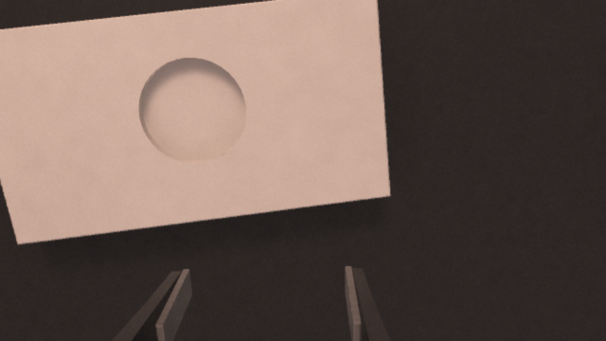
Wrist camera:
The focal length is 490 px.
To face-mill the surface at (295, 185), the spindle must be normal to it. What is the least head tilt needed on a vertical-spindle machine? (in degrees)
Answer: 0°
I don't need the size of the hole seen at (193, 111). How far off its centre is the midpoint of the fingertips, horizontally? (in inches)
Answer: 1.4 in
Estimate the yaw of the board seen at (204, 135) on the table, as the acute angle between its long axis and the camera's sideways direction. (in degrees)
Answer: 6°
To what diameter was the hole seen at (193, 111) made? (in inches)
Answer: 1.3 in
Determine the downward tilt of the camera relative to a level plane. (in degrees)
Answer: 75°
